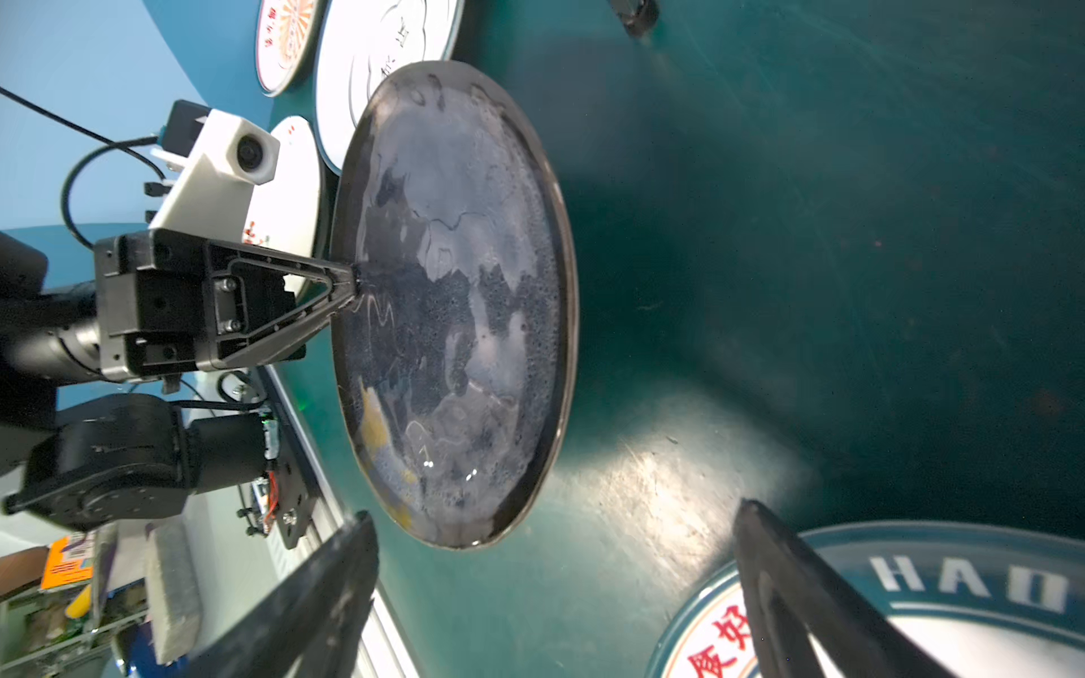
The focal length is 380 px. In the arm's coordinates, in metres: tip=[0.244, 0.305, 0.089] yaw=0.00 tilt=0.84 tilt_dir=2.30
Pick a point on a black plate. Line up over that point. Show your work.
Black plate: pixel (454, 344)
Going straight down, the gripper lands at: (659, 469)
Gap right in the image ≈ -0.057 m
Gap up in the image ≈ 0.047 m
Image right, in the arm's axes = (cos(yaw), sin(yaw)) = (cos(0.00), sin(0.00)) = (1.000, 0.000)
Image up, in the arm's axes = (-sin(yaw), cos(yaw)) = (0.000, 1.000)
Move = gap right * image right + gap up * image up = -0.057 * (1.000, 0.000) + 0.047 * (0.000, 1.000) = (-0.057, 0.047) m
Goal = tip + move = (0.244, 0.305) + (-0.057, 0.047) = (0.187, 0.352) m
Distance to move = sqrt((-0.057)^2 + 0.047^2) = 0.074 m
Lined up already (within 0.02 m)? 0.074 >= 0.02, so no
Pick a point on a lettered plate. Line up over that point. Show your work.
Lettered plate: pixel (977, 589)
Going straight down, the gripper lands at: (659, 469)
Gap right in the image ≈ 0.086 m
Gap up in the image ≈ -0.013 m
Image right, in the arm's axes = (cos(yaw), sin(yaw)) = (cos(0.00), sin(0.00)) = (1.000, 0.000)
Image up, in the arm's axes = (-sin(yaw), cos(yaw)) = (0.000, 1.000)
Move = gap right * image right + gap up * image up = 0.086 * (1.000, 0.000) + (-0.013) * (0.000, 1.000) = (0.086, -0.013) m
Goal = tip + move = (0.244, 0.305) + (0.086, -0.013) = (0.330, 0.292) m
Distance to move = sqrt(0.086^2 + (-0.013)^2) = 0.087 m
Lined up already (within 0.02 m)? 0.087 >= 0.02, so no
